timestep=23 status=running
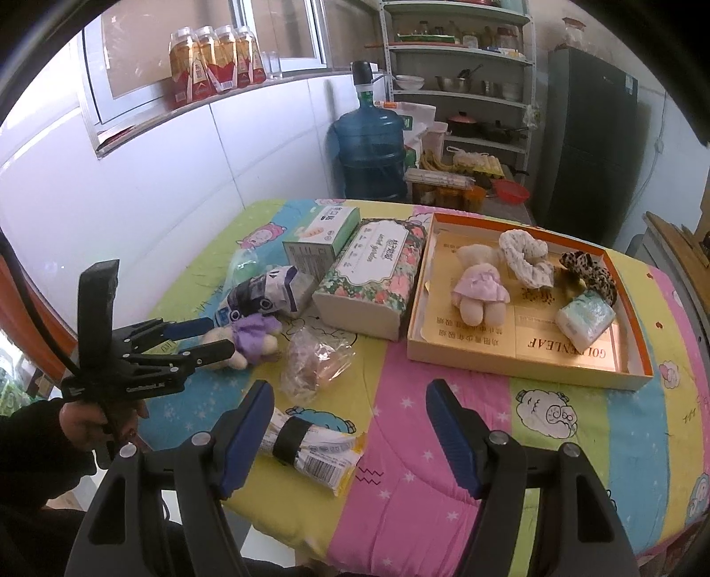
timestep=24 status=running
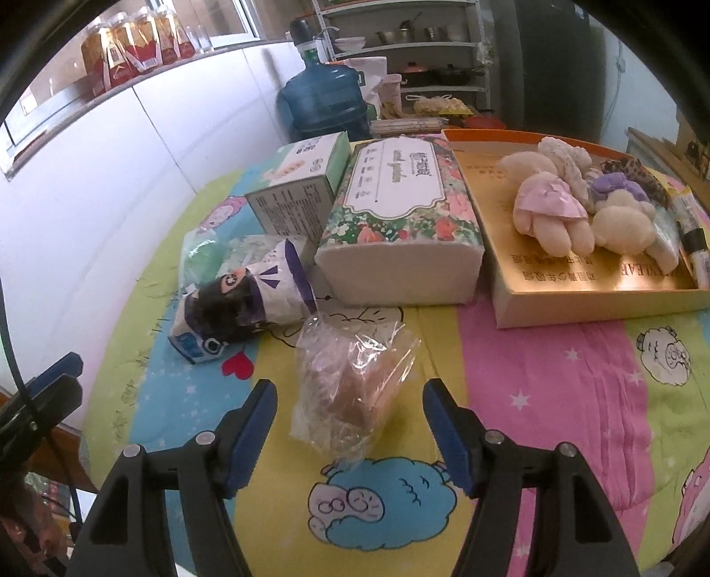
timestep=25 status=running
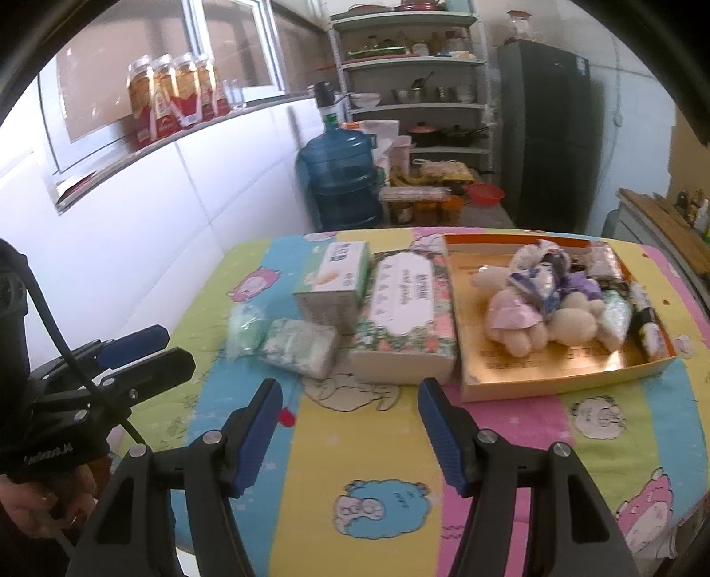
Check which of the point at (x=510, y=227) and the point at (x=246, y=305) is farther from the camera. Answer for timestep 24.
point at (x=510, y=227)

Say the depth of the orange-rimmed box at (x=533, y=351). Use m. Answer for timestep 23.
0.235

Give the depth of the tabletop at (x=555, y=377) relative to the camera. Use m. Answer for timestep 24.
0.117

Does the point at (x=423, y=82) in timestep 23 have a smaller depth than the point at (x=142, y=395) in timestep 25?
Nope

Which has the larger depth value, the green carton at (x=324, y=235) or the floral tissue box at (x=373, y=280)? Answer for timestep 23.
green carton

